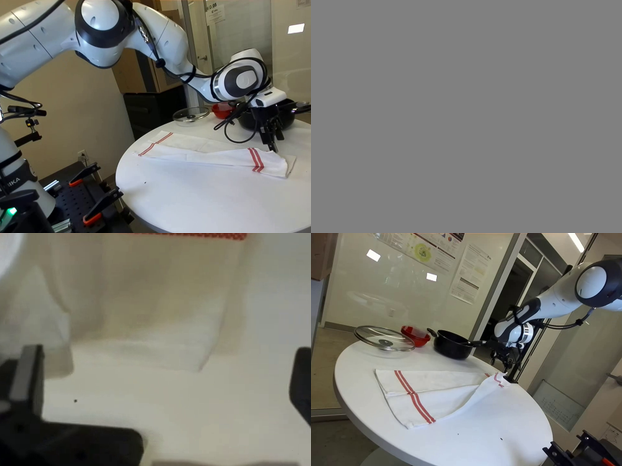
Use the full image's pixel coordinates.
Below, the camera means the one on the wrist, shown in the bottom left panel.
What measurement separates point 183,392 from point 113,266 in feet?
0.301

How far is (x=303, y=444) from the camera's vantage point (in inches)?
12.09

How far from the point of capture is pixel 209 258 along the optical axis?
8.15 inches

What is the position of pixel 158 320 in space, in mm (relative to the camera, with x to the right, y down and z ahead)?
(1, -14, 226)

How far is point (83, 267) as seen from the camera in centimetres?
19.9

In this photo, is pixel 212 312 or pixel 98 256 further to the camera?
pixel 212 312

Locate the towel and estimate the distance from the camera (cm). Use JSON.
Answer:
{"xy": [142, 284], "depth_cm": 21.1}

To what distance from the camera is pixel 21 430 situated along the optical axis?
0.105 metres

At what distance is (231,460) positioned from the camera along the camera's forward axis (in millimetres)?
309

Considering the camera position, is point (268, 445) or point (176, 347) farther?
point (268, 445)

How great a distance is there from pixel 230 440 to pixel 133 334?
0.350 feet

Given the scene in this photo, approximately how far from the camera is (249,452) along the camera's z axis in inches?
12.03

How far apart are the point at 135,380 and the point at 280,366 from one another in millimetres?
78

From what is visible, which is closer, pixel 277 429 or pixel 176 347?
pixel 176 347

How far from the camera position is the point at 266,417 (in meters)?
0.286

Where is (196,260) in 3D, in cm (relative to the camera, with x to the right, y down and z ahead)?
(1.8, -4.0, 20.7)

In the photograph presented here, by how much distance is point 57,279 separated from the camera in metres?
0.201

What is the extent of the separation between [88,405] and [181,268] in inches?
3.87
